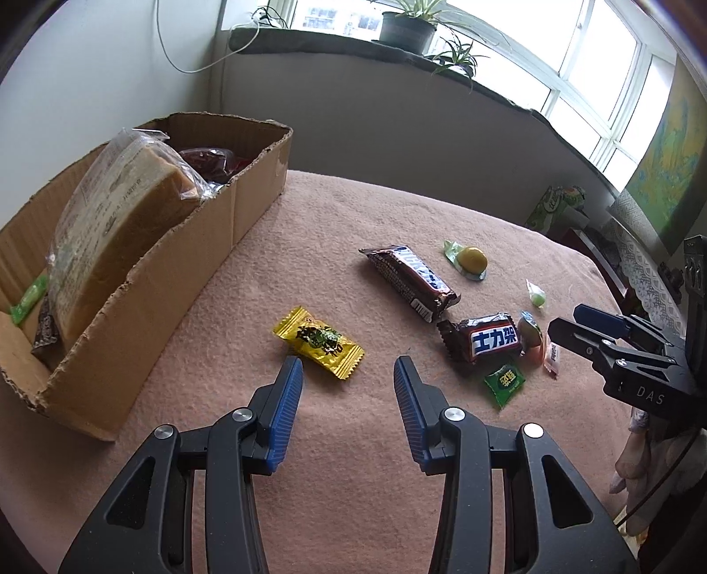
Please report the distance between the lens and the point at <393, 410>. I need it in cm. Depth: 13.7 centimeters.
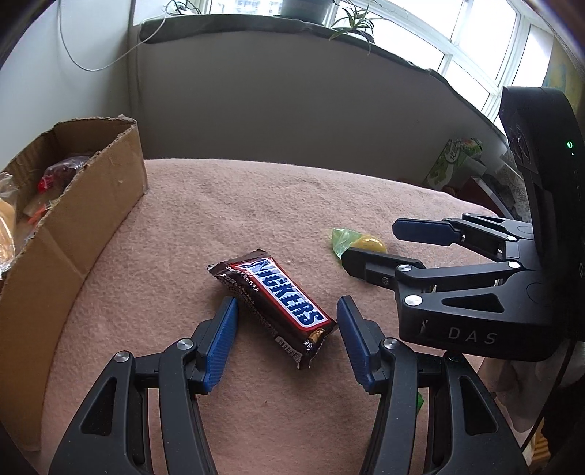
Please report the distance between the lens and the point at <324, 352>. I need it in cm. Depth: 11.8 centimeters.
